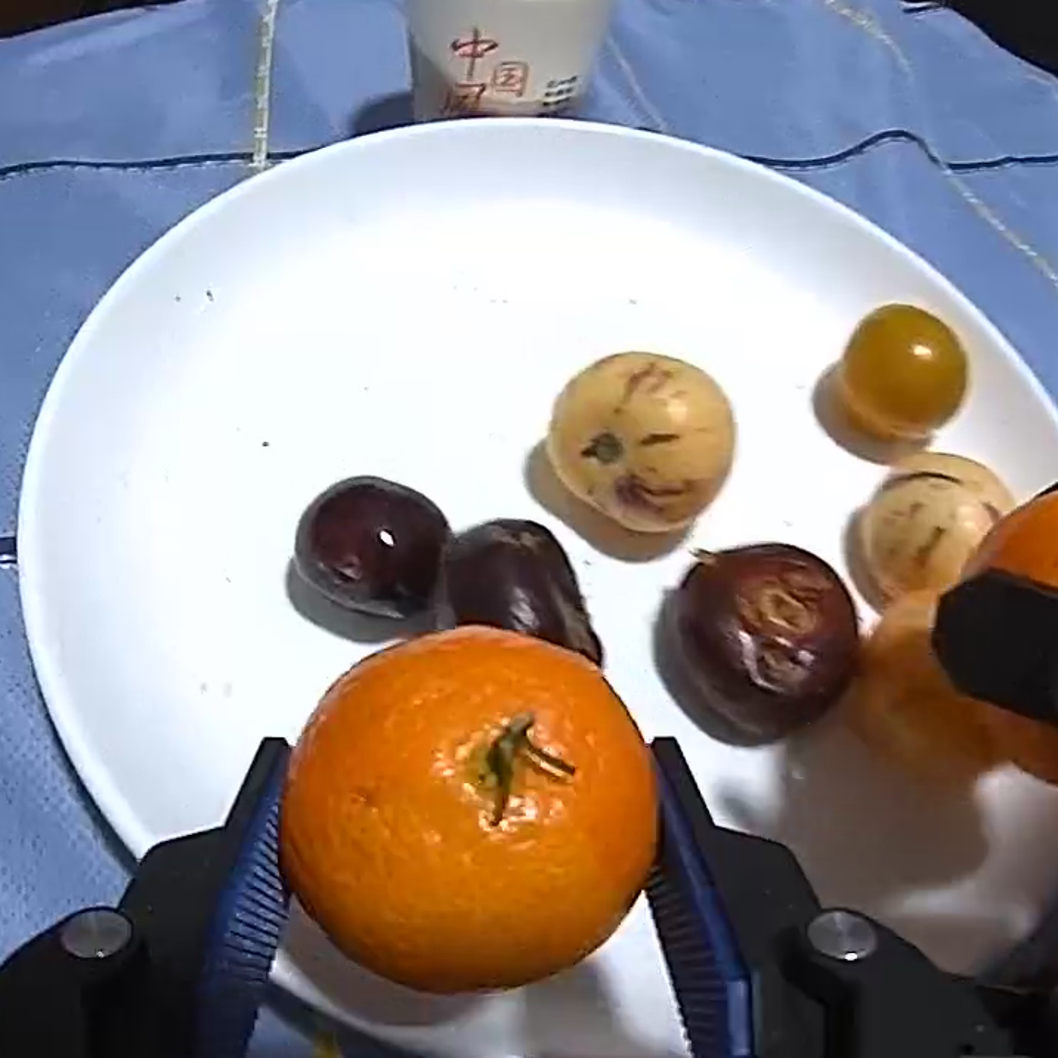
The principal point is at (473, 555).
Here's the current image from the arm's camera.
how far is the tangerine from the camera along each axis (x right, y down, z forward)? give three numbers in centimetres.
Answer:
(0.0, 2.7, 9.0)
